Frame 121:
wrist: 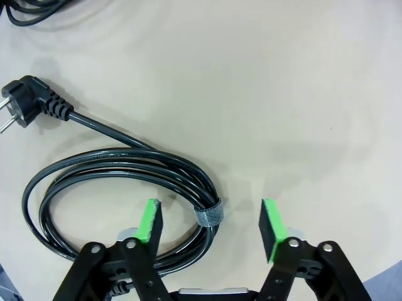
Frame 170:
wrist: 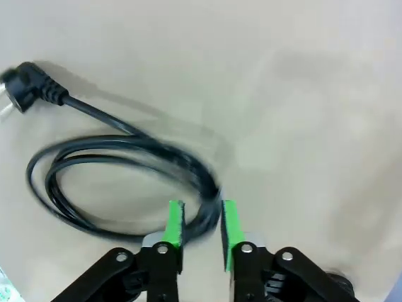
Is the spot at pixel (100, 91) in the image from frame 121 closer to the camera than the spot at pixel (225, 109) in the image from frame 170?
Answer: yep
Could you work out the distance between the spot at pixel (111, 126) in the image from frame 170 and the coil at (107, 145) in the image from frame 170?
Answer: roughly 15 mm
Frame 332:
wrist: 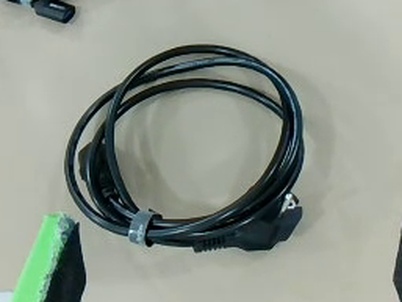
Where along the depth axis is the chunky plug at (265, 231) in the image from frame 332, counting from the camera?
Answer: roughly 333 mm
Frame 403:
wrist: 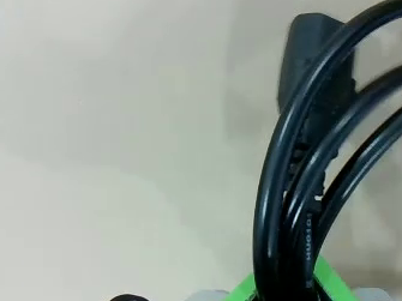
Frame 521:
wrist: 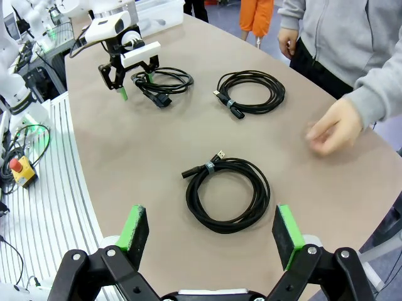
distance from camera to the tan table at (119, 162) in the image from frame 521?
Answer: roughly 443 mm
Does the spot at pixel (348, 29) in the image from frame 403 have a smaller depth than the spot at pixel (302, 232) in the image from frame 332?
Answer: yep
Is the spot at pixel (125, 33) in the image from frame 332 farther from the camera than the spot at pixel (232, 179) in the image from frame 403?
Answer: yep
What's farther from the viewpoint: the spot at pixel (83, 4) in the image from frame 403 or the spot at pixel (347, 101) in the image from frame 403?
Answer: the spot at pixel (83, 4) in the image from frame 403
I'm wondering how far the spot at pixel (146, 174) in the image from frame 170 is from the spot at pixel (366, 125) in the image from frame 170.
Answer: roughly 192 mm
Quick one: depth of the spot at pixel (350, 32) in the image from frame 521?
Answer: roughly 440 mm
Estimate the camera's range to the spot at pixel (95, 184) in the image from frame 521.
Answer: roughly 418 mm
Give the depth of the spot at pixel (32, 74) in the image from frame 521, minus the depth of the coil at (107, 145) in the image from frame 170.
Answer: 1742 mm
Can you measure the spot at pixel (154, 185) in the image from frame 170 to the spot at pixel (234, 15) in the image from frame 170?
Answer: roughly 144 mm
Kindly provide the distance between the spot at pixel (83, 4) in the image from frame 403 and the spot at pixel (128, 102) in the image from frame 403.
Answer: roughly 48 mm
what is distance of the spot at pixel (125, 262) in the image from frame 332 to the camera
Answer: roughly 383 mm
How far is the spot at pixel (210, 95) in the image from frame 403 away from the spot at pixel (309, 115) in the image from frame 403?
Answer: roughly 58 mm
